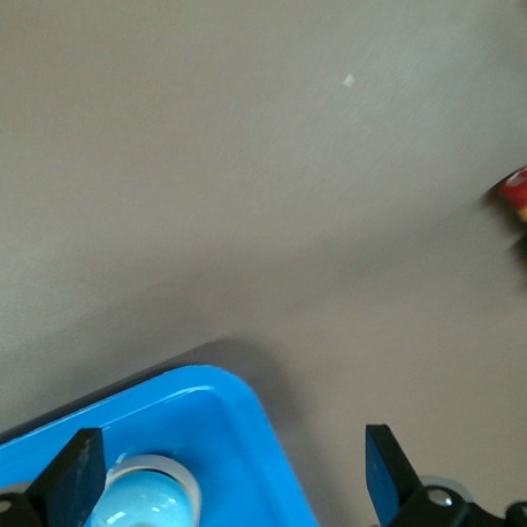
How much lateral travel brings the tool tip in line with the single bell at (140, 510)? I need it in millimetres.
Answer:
57 millimetres left.
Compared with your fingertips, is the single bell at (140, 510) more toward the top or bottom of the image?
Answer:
Bottom.
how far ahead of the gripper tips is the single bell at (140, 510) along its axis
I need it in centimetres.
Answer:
7.3 centimetres.
